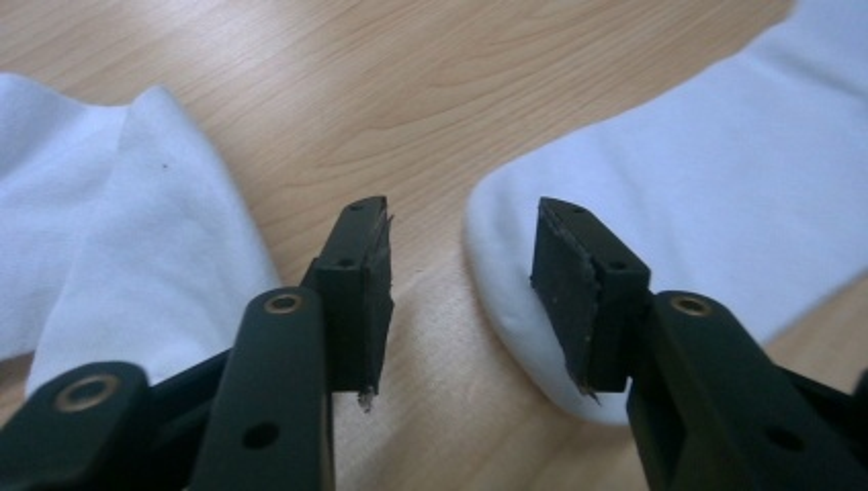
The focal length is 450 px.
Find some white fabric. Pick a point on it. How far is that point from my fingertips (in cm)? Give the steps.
Where the fingertips would meet: at (453, 226), depth: about 10.8 cm
White fabric: at (721, 174), depth: about 14.6 cm
Ahead = object depth - fingertip depth = 14.6 - 10.8 = 3.8 cm
Right of the fingertips: about 9.0 cm
Down from the fingertips: about -1.9 cm
Total distance = sqrt(ahead^2 + right^2 + down^2) = sqrt(3.8^2 + 9.0^2 + (-1.9)^2) = 10.0 cm
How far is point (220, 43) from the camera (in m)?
0.182
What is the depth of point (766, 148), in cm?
15.0
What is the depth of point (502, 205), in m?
0.140
